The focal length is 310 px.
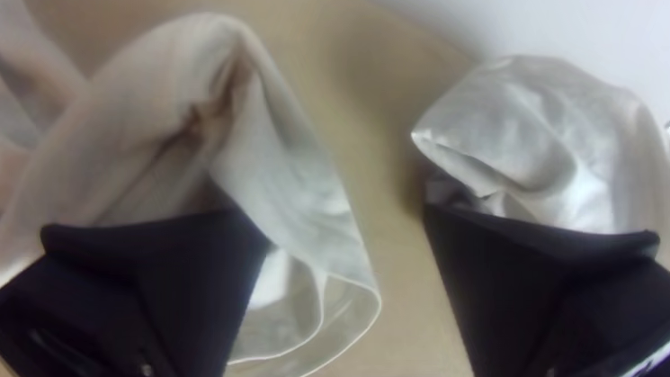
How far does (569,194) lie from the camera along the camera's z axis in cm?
11.8

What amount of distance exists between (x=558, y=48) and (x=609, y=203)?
410 mm

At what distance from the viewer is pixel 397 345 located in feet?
0.460

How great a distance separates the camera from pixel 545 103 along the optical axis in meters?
0.143

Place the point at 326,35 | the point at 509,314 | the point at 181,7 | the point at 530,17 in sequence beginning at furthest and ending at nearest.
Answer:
the point at 530,17
the point at 326,35
the point at 181,7
the point at 509,314

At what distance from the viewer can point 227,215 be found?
0.086 m

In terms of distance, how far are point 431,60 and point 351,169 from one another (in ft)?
0.591

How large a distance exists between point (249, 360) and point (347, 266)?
63mm

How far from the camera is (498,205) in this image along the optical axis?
0.157 m

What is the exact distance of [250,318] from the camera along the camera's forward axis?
0.124m

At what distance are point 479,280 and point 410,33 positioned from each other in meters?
0.297

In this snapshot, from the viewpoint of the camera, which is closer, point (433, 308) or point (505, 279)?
point (505, 279)

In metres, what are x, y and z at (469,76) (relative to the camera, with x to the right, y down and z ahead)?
(0.086, -0.069, 0.174)

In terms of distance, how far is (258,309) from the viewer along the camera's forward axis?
0.125 meters

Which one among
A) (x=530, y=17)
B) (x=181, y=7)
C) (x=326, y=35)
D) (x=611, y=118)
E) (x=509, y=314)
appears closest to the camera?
(x=509, y=314)

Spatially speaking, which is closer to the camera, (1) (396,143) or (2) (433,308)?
(2) (433,308)

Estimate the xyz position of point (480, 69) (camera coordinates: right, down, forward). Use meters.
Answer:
(0.094, -0.073, 0.171)

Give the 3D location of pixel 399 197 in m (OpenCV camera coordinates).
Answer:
(0.039, 0.006, 0.185)

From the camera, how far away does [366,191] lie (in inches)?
7.06

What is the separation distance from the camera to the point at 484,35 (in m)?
0.406

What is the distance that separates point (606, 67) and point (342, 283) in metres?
0.580

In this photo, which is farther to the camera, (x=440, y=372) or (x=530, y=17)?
(x=530, y=17)

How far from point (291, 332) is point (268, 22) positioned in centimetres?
22.0
